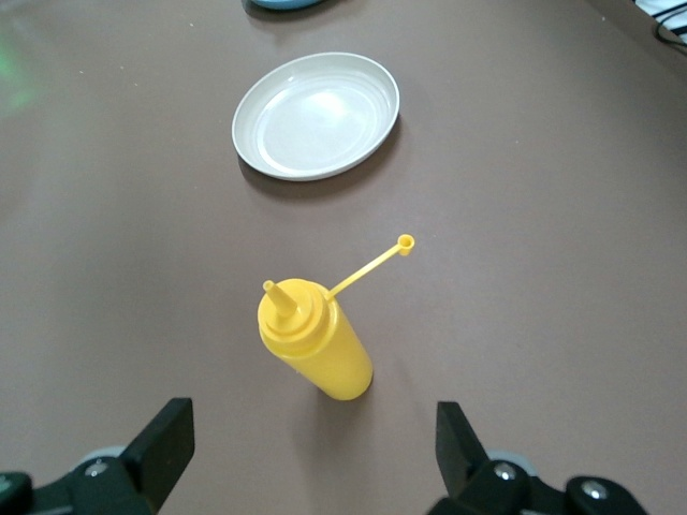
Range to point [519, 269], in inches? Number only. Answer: 14.4
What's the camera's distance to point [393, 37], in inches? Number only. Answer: 21.8
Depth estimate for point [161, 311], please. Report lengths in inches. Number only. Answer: 16.5
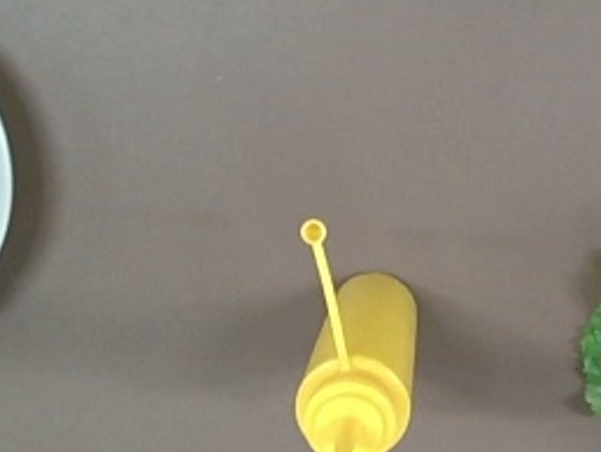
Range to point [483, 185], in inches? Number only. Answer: 19.1
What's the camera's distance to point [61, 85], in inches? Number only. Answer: 20.0
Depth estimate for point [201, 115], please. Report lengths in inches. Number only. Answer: 19.7
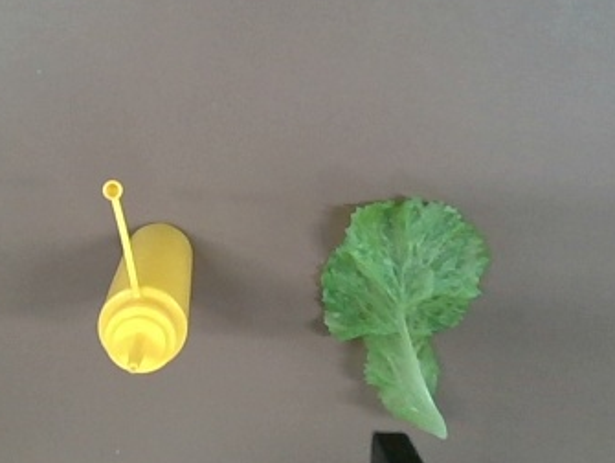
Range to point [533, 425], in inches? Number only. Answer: 23.0
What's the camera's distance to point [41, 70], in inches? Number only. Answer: 18.1
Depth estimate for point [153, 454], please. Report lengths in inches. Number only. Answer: 21.6
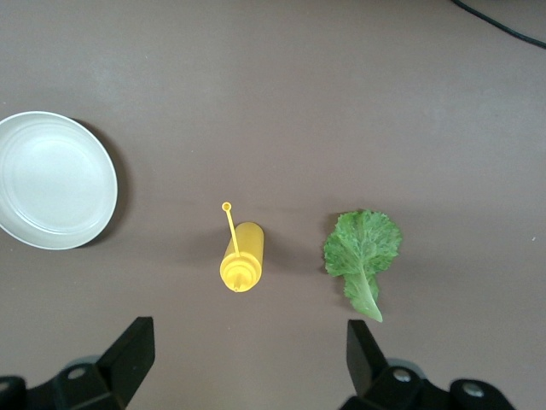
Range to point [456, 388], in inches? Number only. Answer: 3.8
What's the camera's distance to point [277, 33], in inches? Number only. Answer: 17.8
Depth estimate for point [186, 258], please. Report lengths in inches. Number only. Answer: 20.5
